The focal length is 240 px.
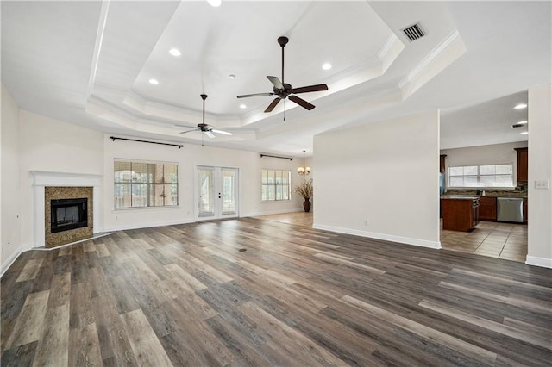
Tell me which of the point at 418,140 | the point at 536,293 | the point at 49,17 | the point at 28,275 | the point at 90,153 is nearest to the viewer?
the point at 49,17

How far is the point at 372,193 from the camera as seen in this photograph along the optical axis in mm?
5691

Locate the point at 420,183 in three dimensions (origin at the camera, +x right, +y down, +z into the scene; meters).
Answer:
(2.99, 0.01, 4.91)

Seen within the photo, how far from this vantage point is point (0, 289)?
2.92 m

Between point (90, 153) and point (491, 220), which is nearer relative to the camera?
point (90, 153)

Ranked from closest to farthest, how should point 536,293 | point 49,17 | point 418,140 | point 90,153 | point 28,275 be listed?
point 49,17, point 536,293, point 28,275, point 418,140, point 90,153

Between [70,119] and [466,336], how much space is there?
7479mm

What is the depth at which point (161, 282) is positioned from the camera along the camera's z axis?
3098 mm

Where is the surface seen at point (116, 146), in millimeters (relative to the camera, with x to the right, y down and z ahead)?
(-4478, -1056, 6676)

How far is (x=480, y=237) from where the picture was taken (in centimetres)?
561

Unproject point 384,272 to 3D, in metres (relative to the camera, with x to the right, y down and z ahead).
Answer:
(1.55, 1.27, 3.39)

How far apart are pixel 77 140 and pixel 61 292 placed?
14.4ft

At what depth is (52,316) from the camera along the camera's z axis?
2.30 metres

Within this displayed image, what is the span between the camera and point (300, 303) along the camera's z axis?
8.30 feet

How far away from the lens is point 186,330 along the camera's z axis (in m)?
2.08

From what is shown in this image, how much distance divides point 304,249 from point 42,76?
489 centimetres

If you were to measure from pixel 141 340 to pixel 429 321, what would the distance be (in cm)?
252

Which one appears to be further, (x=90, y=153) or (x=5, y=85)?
(x=90, y=153)

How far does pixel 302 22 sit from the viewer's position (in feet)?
9.47

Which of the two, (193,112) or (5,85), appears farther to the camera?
(193,112)

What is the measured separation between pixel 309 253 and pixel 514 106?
4789 mm

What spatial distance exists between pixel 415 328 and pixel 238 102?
5.22 m

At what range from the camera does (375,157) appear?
18.5 feet
